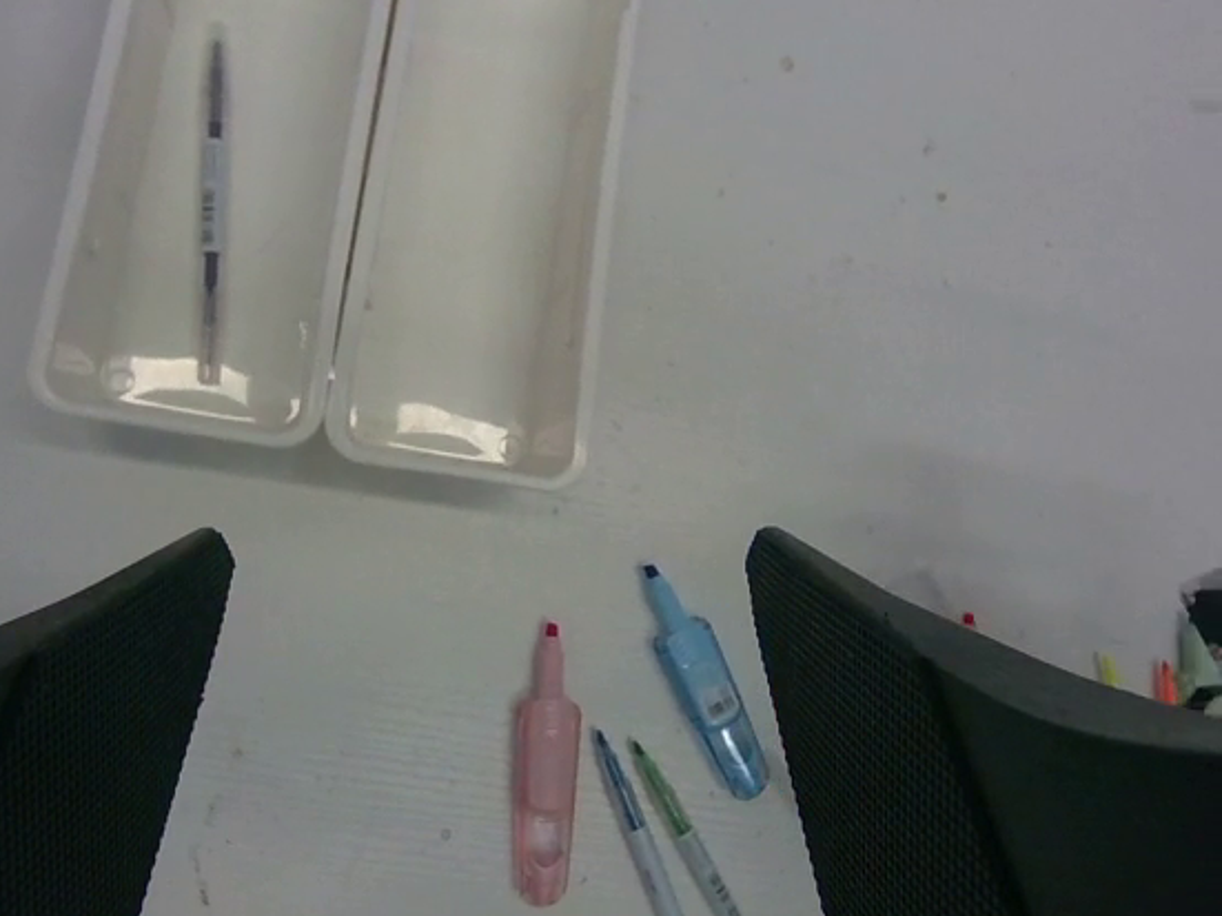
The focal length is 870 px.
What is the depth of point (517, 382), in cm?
38.6
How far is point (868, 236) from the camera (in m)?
0.443
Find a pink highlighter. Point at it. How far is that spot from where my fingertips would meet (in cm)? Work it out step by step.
Where the fingertips would meet: pixel (478, 584), depth ≈ 14.8 cm
Pink highlighter: pixel (548, 717), depth ≈ 36.4 cm
Ahead = object depth - fingertip depth = 36.4 - 14.8 = 21.6 cm
Right of the fingertips ≈ 1.8 cm
Down from the fingertips ≈ 9.2 cm
Total distance = sqrt(ahead^2 + right^2 + down^2) = sqrt(21.6^2 + 1.8^2 + 9.2^2) = 23.5 cm
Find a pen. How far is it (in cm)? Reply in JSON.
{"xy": [624, 795], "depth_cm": 37.6}
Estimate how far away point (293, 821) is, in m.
0.348
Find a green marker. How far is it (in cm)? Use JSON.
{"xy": [686, 839], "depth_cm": 38.2}
